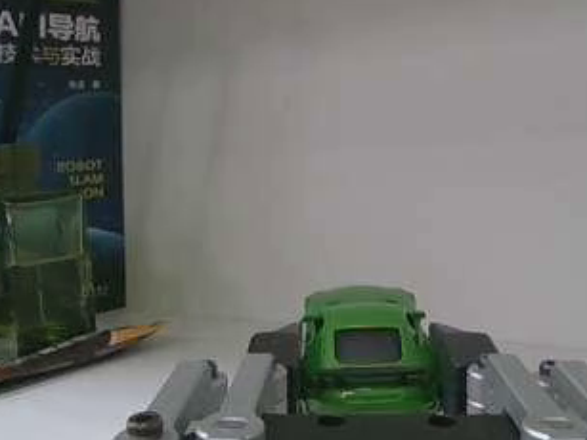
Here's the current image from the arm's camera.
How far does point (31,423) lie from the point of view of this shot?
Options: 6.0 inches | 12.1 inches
12.1 inches
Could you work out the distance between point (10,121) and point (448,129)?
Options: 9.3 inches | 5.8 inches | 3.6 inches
9.3 inches
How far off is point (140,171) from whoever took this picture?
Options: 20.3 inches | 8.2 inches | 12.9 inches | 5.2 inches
20.3 inches
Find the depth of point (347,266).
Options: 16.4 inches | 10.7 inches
16.4 inches
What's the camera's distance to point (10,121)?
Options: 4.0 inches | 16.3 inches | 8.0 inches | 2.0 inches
16.3 inches
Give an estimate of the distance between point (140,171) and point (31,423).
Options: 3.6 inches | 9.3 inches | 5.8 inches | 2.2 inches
9.3 inches
